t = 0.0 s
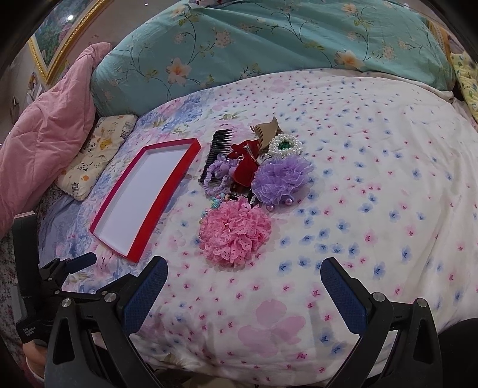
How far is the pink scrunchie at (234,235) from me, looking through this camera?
20.2 centimetres
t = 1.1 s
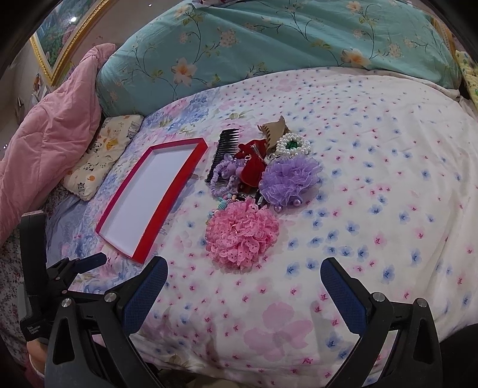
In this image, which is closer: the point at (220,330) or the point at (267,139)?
The point at (220,330)
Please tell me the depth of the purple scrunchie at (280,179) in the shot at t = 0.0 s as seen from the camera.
22.9 centimetres
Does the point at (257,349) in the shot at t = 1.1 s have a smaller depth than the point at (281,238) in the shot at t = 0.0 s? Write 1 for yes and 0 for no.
1
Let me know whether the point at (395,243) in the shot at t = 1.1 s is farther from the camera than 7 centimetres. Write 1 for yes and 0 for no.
1
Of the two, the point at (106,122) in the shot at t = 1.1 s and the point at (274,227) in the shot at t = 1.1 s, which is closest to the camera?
The point at (274,227) in the shot at t = 1.1 s
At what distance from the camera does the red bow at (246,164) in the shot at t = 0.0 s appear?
29.2 centimetres
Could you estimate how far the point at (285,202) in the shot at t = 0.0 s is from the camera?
23.2 centimetres
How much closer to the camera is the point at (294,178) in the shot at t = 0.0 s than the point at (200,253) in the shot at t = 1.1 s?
4.3 centimetres
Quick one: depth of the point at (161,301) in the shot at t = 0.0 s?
22.5 centimetres
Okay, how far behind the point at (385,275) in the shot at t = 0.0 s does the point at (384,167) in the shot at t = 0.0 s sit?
7.2 centimetres
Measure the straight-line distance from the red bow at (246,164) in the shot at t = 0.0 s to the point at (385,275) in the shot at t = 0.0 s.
25.0 centimetres
